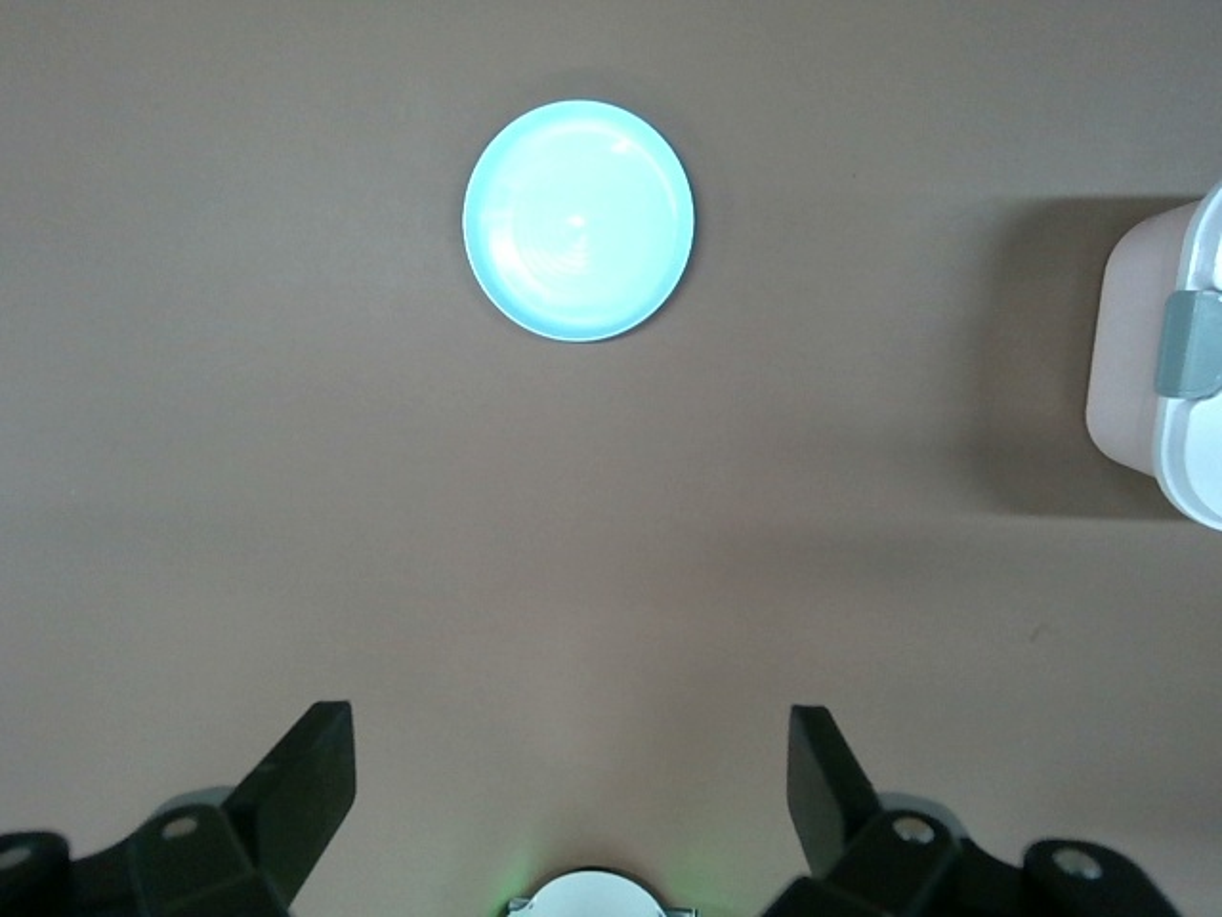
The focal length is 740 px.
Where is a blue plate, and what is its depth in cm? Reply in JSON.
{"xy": [579, 214], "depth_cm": 59.9}
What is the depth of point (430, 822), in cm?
72.0
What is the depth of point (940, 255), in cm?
59.3
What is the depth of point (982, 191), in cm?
58.2
